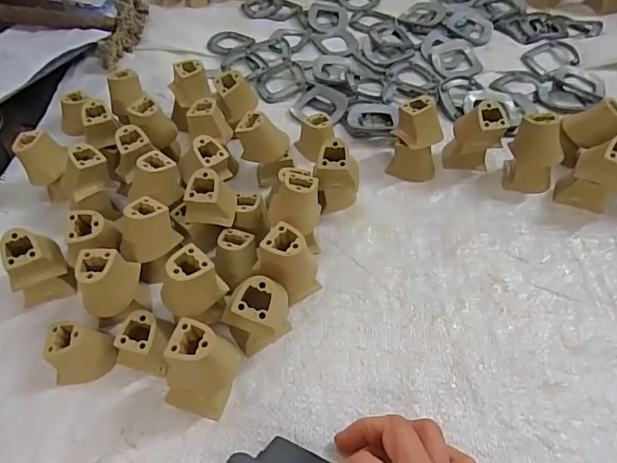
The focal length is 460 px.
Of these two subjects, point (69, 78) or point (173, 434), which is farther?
point (69, 78)

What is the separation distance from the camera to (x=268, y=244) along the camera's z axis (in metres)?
0.350

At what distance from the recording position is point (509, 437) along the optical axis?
332mm

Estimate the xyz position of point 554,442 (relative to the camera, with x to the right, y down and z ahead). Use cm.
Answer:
(16.7, 14.4, 33.1)

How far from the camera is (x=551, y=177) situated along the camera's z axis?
1.633ft

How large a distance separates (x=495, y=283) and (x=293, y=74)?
34.9 centimetres

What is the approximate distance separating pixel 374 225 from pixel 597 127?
243mm

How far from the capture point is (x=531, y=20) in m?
0.686

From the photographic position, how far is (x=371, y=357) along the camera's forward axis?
0.365 meters

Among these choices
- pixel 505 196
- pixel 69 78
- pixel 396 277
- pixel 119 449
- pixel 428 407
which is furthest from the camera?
pixel 69 78

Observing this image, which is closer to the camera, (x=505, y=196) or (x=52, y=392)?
(x=52, y=392)

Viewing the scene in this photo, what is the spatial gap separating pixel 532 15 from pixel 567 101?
19.0cm

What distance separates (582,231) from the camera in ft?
1.476

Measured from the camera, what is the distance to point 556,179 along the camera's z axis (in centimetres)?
49.5

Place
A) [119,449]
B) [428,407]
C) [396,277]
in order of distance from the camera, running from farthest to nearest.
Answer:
[396,277] → [428,407] → [119,449]

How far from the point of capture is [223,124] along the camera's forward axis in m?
0.468

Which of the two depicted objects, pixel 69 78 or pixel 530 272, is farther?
pixel 69 78

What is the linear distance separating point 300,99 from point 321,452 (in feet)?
1.328

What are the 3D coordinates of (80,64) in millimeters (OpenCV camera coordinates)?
(-310, -227, 601)

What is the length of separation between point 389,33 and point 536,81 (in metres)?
0.202

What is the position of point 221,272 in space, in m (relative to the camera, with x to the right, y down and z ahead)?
(-0.074, 0.034, 0.382)

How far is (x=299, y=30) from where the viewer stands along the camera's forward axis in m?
0.661

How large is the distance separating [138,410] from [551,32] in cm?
70.0
